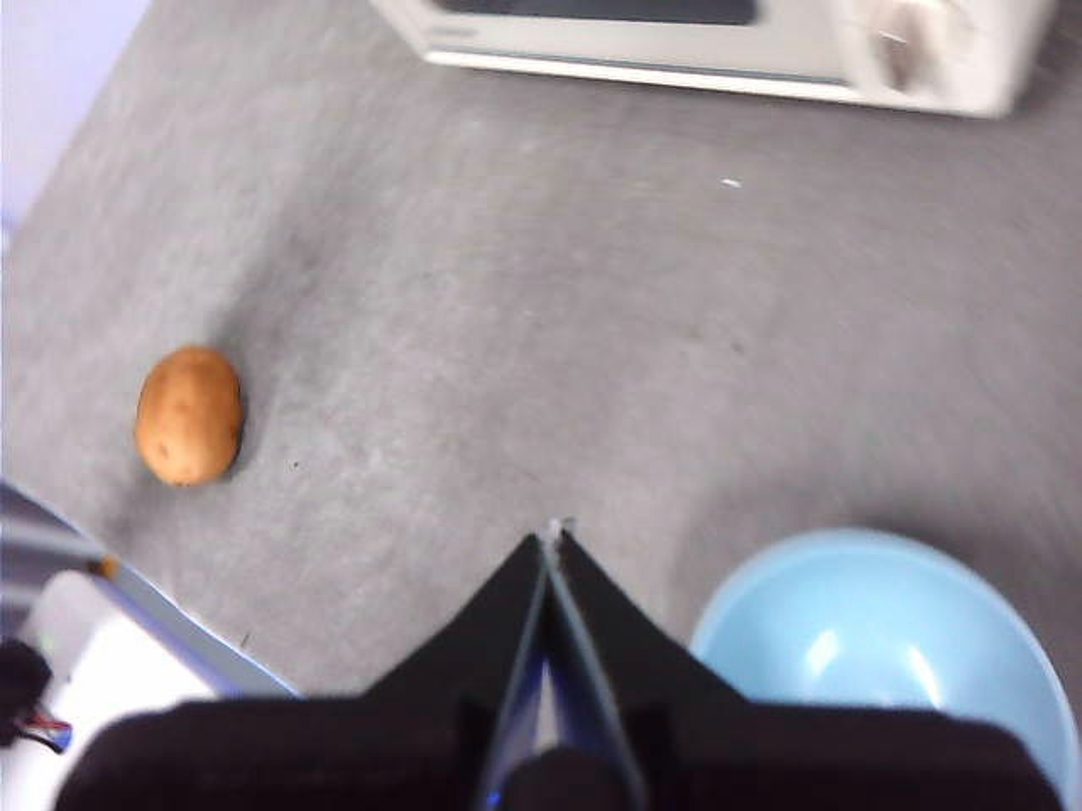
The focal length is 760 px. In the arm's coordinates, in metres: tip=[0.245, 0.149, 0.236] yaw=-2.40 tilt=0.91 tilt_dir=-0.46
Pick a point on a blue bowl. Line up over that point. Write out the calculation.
Blue bowl: at (866, 617)
Spot straight below the gripper: (768, 680)
Gap right in the picture ≈ 0.040 m
Gap up in the picture ≈ 0.022 m
Picture right, in the arm's axes = (cos(yaw), sin(yaw)) = (cos(-2.40), sin(-2.40)) = (-0.737, -0.675)
Picture up, in the arm's axes = (-sin(yaw), cos(yaw)) = (0.675, -0.737)
Move = gap right * picture right + gap up * picture up = 0.040 * (-0.737, -0.675) + 0.022 * (0.675, -0.737) = (-0.015, -0.043) m
Target = tip + move = (0.245, 0.149) + (-0.015, -0.043) = (0.230, 0.106) m
Length of the move = sqrt((-0.015)^2 + (-0.043)^2) = 0.046 m
Lined up before moving (within 0.02 m)? 0.046 >= 0.02, so no
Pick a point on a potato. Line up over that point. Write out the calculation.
Potato: at (190, 414)
Spot straight below the gripper: (768, 680)
Gap right in the picture ≈ -0.333 m
Gap up in the picture ≈ 0.167 m
Picture right, in the arm's axes = (cos(yaw), sin(yaw)) = (cos(-2.40), sin(-2.40)) = (-0.737, -0.675)
Picture up, in the arm's axes = (-sin(yaw), cos(yaw)) = (0.675, -0.737)
Move = gap right * picture right + gap up * picture up = -0.333 * (-0.737, -0.675) + 0.167 * (0.675, -0.737) = (0.358, 0.102) m
Target = tip + move = (0.245, 0.149) + (0.358, 0.102) = (0.603, 0.251) m
Length of the move = sqrt(0.358^2 + 0.102^2) = 0.372 m
Lined up before moving (within 0.02 m)? 0.372 >= 0.02, so no
